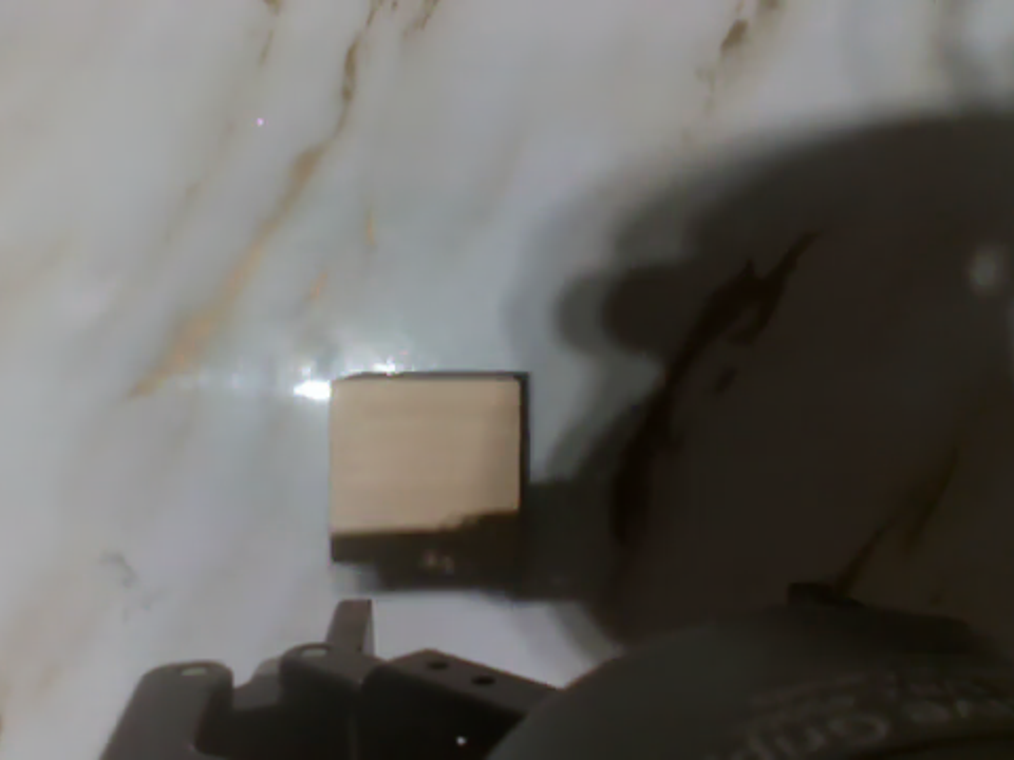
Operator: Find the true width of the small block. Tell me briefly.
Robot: Approximately 5.0 centimetres.
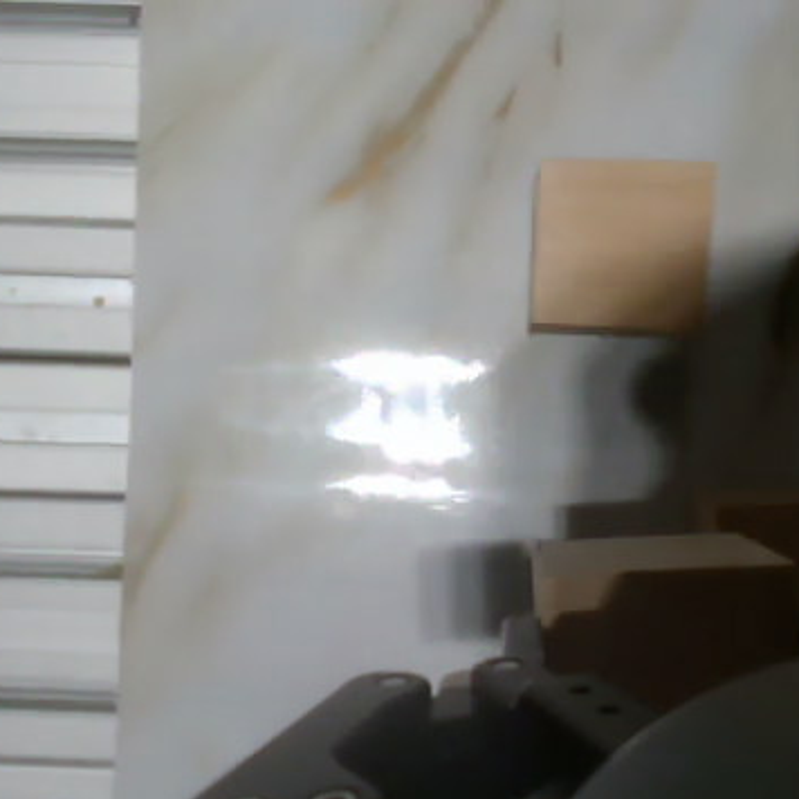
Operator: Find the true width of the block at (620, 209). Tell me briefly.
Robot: Approximately 4.9 centimetres.
